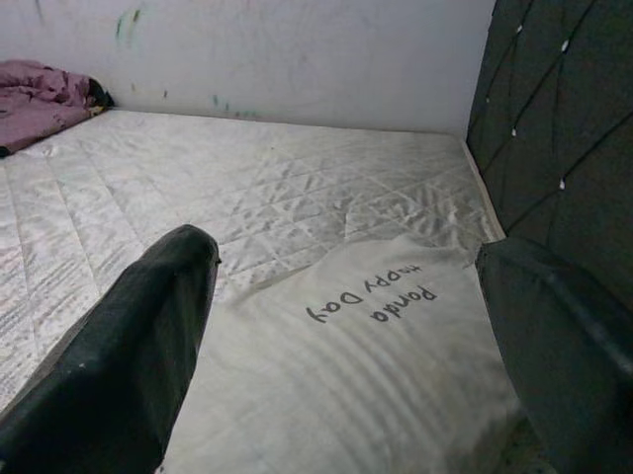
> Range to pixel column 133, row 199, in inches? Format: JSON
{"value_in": 35.1}
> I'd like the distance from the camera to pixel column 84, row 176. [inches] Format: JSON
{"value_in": 38.8}
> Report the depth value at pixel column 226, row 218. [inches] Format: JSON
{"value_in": 32.7}
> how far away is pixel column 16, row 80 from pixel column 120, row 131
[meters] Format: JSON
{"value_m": 0.481}
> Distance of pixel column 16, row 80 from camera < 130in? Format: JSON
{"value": true}
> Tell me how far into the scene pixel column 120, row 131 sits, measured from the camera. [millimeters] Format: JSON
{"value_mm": 1242}
